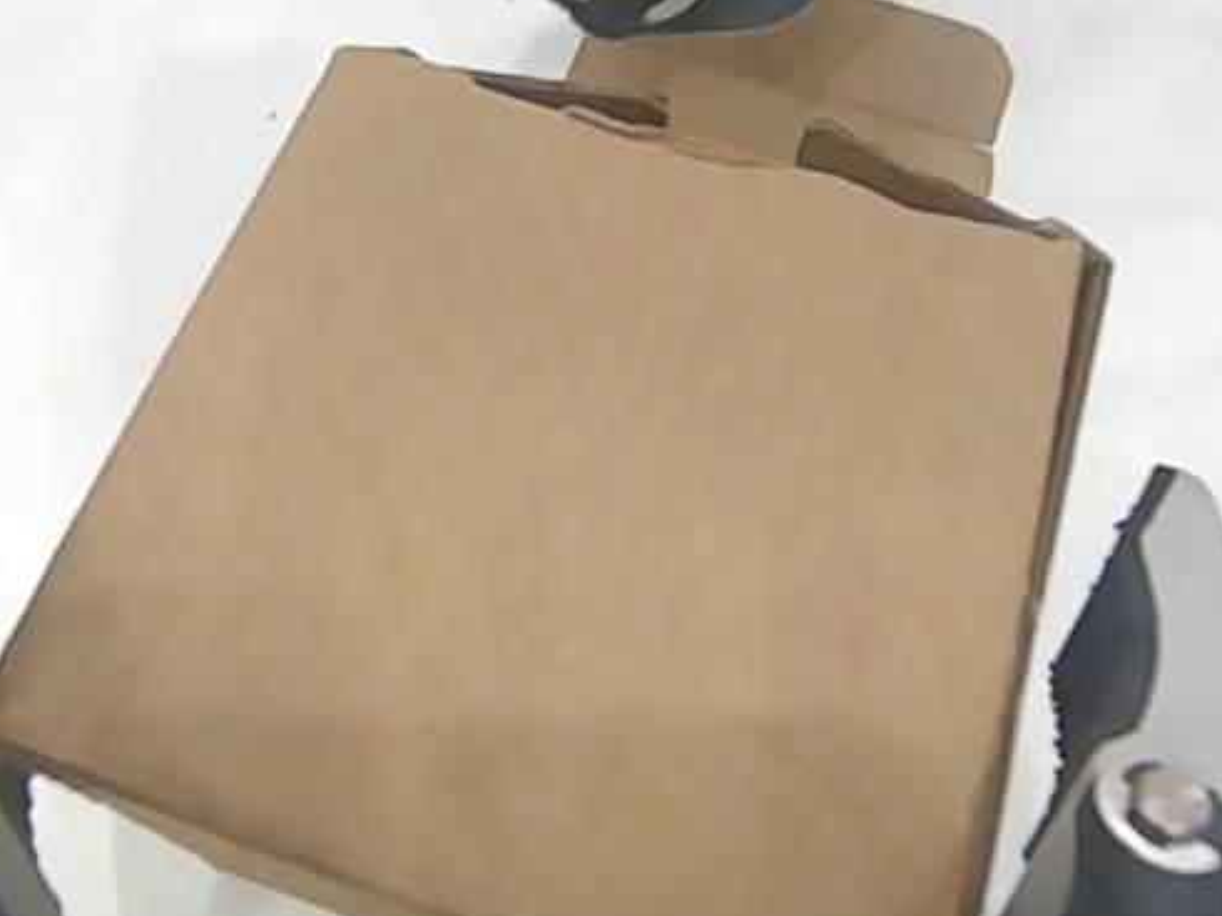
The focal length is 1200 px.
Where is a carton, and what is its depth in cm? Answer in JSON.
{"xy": [620, 576], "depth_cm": 9.6}
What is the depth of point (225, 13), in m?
0.244
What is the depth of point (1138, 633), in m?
0.099
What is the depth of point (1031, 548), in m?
0.101
